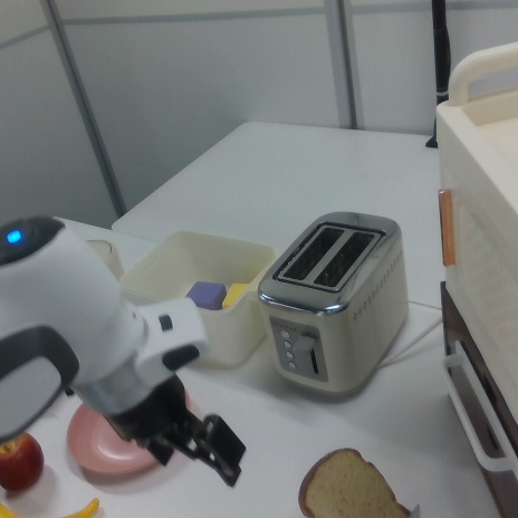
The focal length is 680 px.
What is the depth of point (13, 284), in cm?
49.5
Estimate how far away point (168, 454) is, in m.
0.754
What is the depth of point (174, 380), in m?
0.637
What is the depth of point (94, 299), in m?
0.532
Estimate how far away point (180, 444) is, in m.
0.657
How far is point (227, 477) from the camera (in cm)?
68.5
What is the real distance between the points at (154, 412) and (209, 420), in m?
0.055
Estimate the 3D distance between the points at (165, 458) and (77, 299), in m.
0.304
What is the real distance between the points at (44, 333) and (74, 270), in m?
0.052
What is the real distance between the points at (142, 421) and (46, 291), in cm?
17.5
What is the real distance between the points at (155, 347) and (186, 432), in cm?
11.1
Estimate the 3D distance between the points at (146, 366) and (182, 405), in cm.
8.3
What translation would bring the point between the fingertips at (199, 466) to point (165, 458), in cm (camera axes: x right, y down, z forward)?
-3.8, -0.2, 2.1
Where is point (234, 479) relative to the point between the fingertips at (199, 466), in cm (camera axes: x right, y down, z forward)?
3.8, 0.0, -4.2
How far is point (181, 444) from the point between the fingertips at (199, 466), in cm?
8.5
